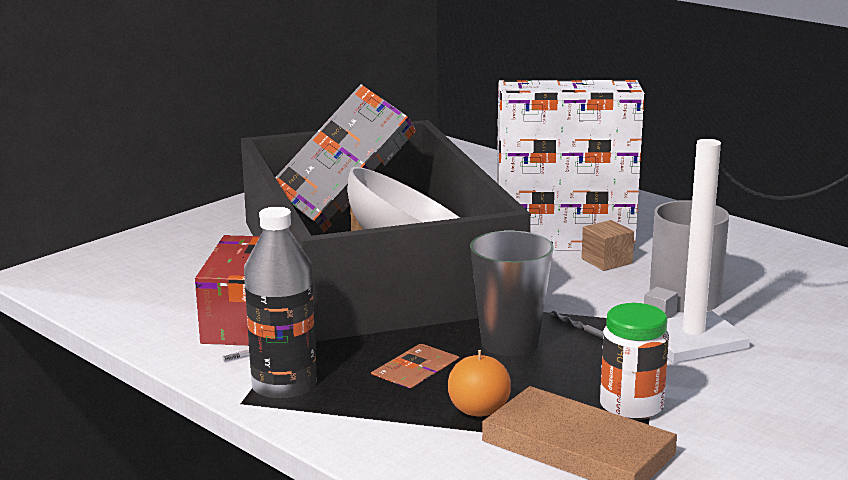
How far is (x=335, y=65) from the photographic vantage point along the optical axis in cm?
192.2

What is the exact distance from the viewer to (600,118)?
1.578 metres

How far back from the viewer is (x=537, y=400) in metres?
1.239

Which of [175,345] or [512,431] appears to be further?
[175,345]

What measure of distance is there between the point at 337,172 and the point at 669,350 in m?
0.493

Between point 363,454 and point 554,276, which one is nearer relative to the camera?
point 363,454

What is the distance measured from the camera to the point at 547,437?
1.175m

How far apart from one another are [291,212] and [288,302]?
0.209 metres

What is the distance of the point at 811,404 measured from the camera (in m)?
1.274

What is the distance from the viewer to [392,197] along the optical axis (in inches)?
63.56

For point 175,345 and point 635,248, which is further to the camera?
point 635,248

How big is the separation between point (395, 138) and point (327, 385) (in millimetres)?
421

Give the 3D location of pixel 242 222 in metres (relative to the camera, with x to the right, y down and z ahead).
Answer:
(-0.247, -0.024, 1.745)

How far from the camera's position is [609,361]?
123.3cm

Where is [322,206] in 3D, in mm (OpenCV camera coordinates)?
(-127, -42, 1600)

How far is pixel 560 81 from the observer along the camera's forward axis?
1.615m

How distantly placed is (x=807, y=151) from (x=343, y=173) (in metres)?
2.912
